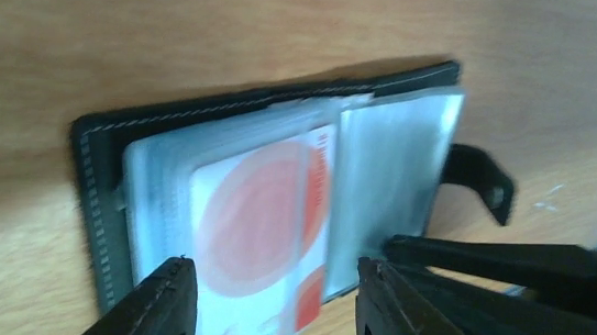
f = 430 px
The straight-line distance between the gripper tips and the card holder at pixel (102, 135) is two inches.
